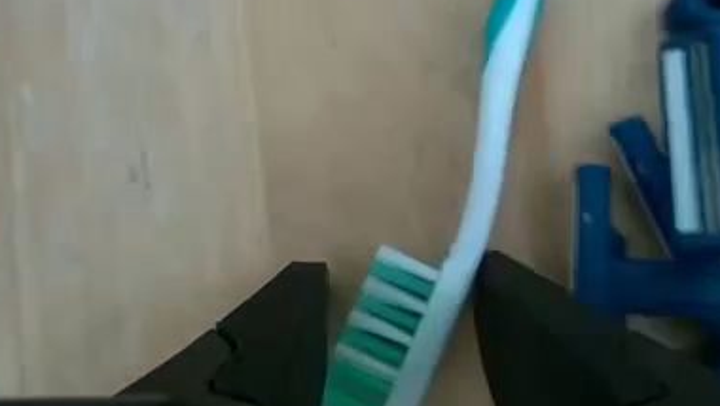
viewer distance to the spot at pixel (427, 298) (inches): 4.1
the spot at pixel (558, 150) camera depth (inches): 4.3
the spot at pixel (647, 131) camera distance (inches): 4.1
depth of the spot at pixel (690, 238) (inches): 3.7
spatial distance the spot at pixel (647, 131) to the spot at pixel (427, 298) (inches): 1.8
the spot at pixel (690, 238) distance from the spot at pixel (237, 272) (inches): 2.9
